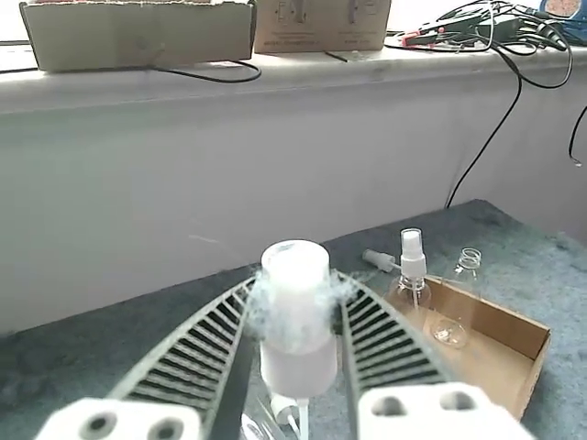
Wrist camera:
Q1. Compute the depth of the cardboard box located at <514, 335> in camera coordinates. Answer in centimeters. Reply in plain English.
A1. The range from the camera to the cardboard box located at <514, 335> is 44.3 centimeters.

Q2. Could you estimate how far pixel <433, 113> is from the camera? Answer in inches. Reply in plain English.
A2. From the lens, pixel <433, 113> is about 24.3 inches away.

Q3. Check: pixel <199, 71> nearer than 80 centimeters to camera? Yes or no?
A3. Yes

